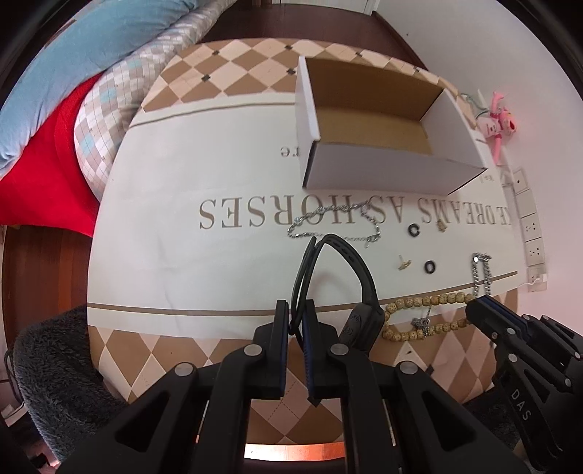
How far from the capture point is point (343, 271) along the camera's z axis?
7.49 inches

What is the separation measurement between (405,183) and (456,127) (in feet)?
0.342

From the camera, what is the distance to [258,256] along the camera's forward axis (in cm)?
18.8

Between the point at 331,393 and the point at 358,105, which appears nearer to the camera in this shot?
the point at 331,393

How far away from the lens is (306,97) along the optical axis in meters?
0.142

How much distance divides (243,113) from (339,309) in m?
0.230

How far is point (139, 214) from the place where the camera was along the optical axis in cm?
18.7

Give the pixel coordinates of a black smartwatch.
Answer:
(364, 321)

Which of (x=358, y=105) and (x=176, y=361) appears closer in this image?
(x=176, y=361)

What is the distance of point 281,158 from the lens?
20.9cm

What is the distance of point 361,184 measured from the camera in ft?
0.650

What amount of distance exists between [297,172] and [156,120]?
0.656 feet

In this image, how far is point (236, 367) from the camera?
0.067 m

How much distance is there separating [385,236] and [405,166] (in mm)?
70

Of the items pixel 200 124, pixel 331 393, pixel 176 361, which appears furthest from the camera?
pixel 200 124

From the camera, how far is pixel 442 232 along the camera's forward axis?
0.206 m

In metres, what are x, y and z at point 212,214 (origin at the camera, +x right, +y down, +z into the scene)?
(-0.072, -0.030, 0.193)

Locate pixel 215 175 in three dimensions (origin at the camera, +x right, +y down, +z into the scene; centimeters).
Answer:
(-7.5, -7.0, 20.1)
